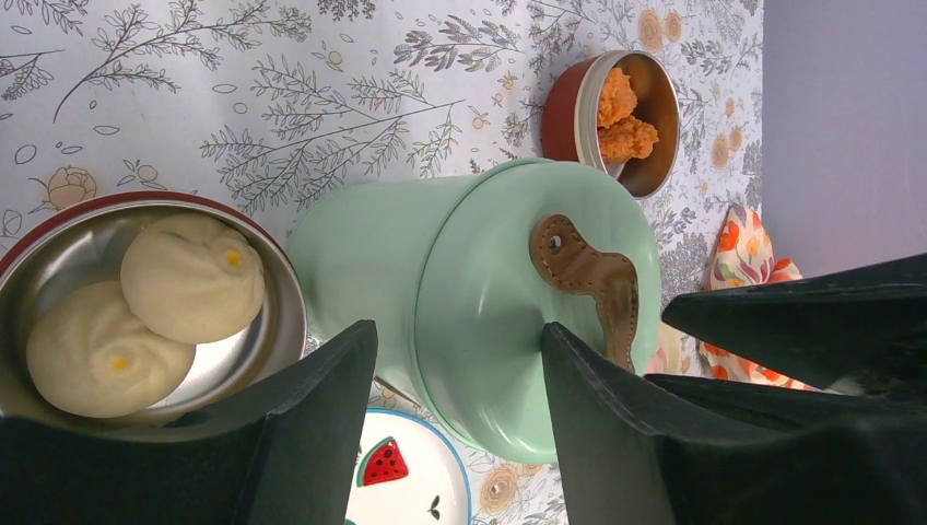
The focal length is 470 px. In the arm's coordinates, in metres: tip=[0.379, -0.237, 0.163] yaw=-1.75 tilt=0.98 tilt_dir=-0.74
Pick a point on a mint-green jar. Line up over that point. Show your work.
Mint-green jar: pixel (410, 257)
Going straight down, the gripper lands at: (459, 326)
Error right in the image ≈ -0.008 m
Error up in the image ≈ 0.022 m
Image right, in the arm's axes = (cos(yaw), sin(yaw)) = (cos(-1.75), sin(-1.75)) = (-0.178, -0.984)
Image up, in the arm's axes = (-sin(yaw), cos(yaw)) = (0.984, -0.178)
Move = error right * image right + error up * image up = -0.008 * (-0.178, -0.984) + 0.022 * (0.984, -0.178) = (0.023, 0.004) m
Target = tip + move = (0.379, -0.237) + (0.023, 0.004) = (0.402, -0.233) m
Distance to move = sqrt(0.023^2 + 0.004^2) = 0.023 m
Lined up to begin with (within 0.02 m)? 0.023 >= 0.02, so no
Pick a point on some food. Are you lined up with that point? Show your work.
Food: pixel (104, 365)
Going straight down, the gripper lands at: (459, 326)
Error right in the image ≈ -0.090 m
Error up in the image ≈ -0.023 m
Image right, in the arm's axes = (cos(yaw), sin(yaw)) = (cos(-1.75), sin(-1.75)) = (-0.178, -0.984)
Image up, in the arm's axes = (-sin(yaw), cos(yaw)) = (0.984, -0.178)
Move = error right * image right + error up * image up = -0.090 * (-0.178, -0.984) + (-0.023) * (0.984, -0.178) = (-0.007, 0.093) m
Target = tip + move = (0.379, -0.237) + (-0.007, 0.093) = (0.372, -0.144) m
Distance to move = sqrt((-0.007)^2 + 0.093^2) = 0.093 m
Lined up (within 0.02 m)? 0.093 >= 0.02, so no
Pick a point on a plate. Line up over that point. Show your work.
Plate: pixel (410, 486)
Going straight down, the gripper lands at: (459, 326)
Error right in the image ≈ 0.070 m, after correcting for the viewing angle (in raw pixels, the point is left of the landing spot)
Error up in the image ≈ -0.147 m
Image right, in the arm's axes = (cos(yaw), sin(yaw)) = (cos(-1.75), sin(-1.75)) = (-0.178, -0.984)
Image up, in the arm's axes = (-sin(yaw), cos(yaw)) = (0.984, -0.178)
Move = error right * image right + error up * image up = 0.070 * (-0.178, -0.984) + (-0.147) * (0.984, -0.178) = (-0.157, -0.043) m
Target = tip + move = (0.379, -0.237) + (-0.157, -0.043) = (0.222, -0.280) m
Distance to move = sqrt((-0.157)^2 + (-0.043)^2) = 0.163 m
Lined up to begin with (within 0.02 m)? 0.163 >= 0.02, so no
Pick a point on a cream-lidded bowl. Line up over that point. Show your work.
Cream-lidded bowl: pixel (571, 106)
Going straight down, the gripper lands at: (459, 326)
Error right in the image ≈ 0.183 m
Error up in the image ≈ 0.117 m
Image right, in the arm's axes = (cos(yaw), sin(yaw)) = (cos(-1.75), sin(-1.75)) = (-0.178, -0.984)
Image up, in the arm's axes = (-sin(yaw), cos(yaw)) = (0.984, -0.178)
Move = error right * image right + error up * image up = 0.183 * (-0.178, -0.984) + 0.117 * (0.984, -0.178) = (0.083, -0.201) m
Target = tip + move = (0.379, -0.237) + (0.083, -0.201) = (0.462, -0.438) m
Distance to move = sqrt(0.083^2 + (-0.201)^2) = 0.217 m
Lined up to begin with (within 0.02 m)? 0.217 >= 0.02, so no
